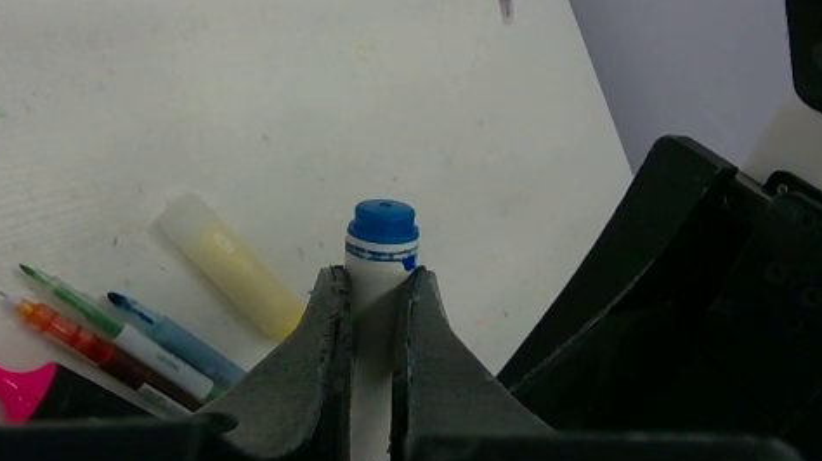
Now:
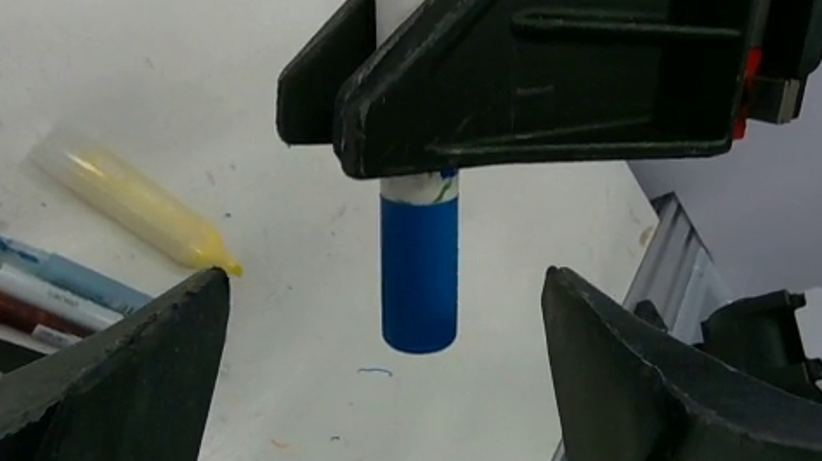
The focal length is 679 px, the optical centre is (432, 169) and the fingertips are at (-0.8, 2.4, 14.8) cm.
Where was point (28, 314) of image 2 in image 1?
[139, 372]
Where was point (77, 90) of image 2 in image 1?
[204, 162]
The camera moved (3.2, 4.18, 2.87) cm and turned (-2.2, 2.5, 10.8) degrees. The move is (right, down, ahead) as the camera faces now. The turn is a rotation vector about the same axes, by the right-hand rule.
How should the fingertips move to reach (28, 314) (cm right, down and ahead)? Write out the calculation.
Match in image 1: (139, 372)
Lens distortion: small
Corrected for the turn = (139, 372) rotated by (2.2, -2.5, -10.8) degrees = (149, 402)
Disparity in x = 149 - 28 = 121 px
Pixels from centre = 149 - 432 = -283 px
Depth = (focal length * move right - pixels from centre * move ahead) / disparity = (679 * 3.2 - (-283) * 2.87) / 121 = (2172.8 - (-812.21)) / 121 = 2985.01 / 121 = 24.7 cm
Right of the camera ≈ -14.9 cm
Down from the camera ≈ 5.3 cm
From the fingertips = (right, down, depth) - fingertips = (-14.9, 5.3, 24.7) - (-0.8, 2.4, 14.8) = (-14.1, 2.9, 9.9) cm
Would the fingertips close on that exact spot? no
